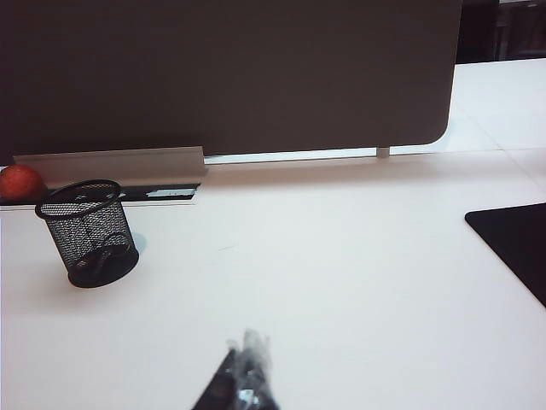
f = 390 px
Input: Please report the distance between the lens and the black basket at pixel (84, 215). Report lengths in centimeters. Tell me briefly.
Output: Looking through the camera, the black basket at pixel (84, 215) is about 41.4cm away.
